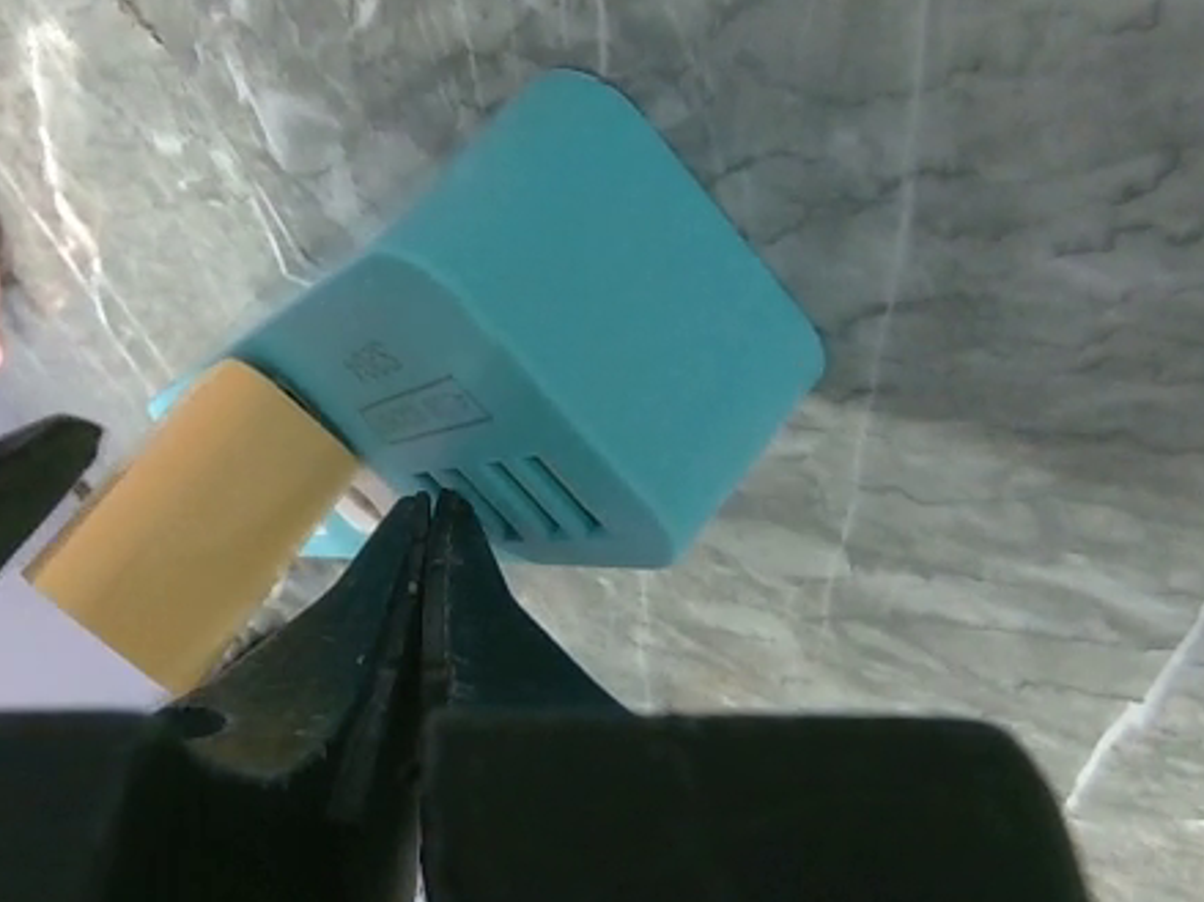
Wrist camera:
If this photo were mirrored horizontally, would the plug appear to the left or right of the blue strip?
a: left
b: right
b

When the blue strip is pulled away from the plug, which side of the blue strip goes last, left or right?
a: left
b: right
a

